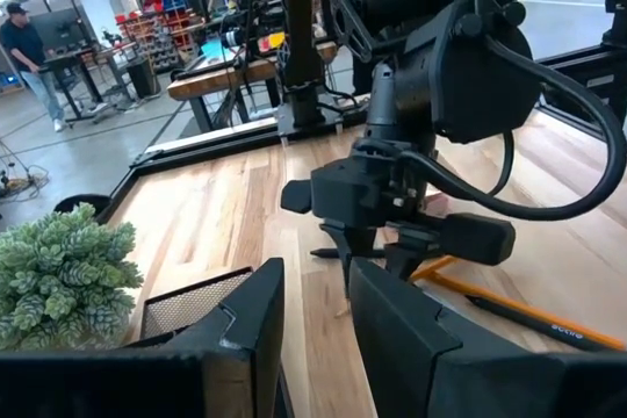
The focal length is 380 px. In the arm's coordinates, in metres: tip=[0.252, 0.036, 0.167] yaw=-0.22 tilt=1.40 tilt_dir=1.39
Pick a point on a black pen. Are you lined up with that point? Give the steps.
Black pen: pixel (559, 332)
Where the gripper would land if lowered vertically: below the picture
Offset right in the picture ~ 0.146 m
Offset up in the picture ~ 0.105 m
Picture right, in the arm's axes = (cos(yaw), sin(yaw)) = (cos(-0.22), sin(-0.22)) = (0.976, -0.218)
Picture up, in the arm's axes = (-sin(yaw), cos(yaw)) = (0.218, 0.976)
Move = offset right * picture right + offset up * picture up = 0.146 * (0.976, -0.218) + 0.105 * (0.218, 0.976) = (0.165, 0.071) m
Target = tip + move = (0.252, 0.036) + (0.165, 0.071) = (0.417, 0.107) m
Length of the move = sqrt(0.165**2 + 0.071**2) = 0.180 m
Lined up (within 0.02 m)? 0.180 >= 0.02, so no
